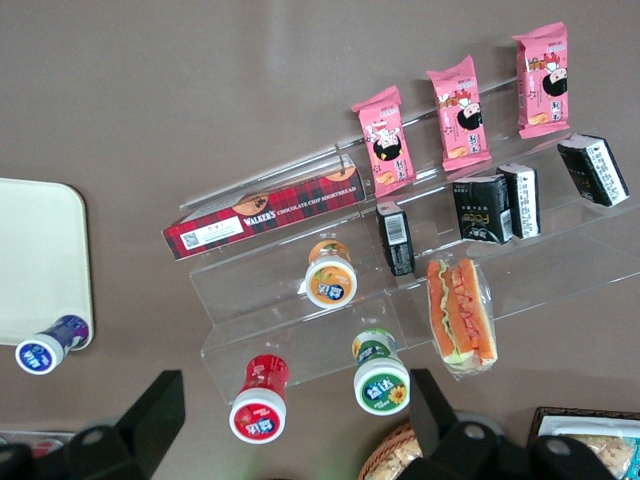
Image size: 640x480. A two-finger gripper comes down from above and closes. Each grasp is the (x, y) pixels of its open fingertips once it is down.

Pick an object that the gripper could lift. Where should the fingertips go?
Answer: [[32, 326], [70, 363]]

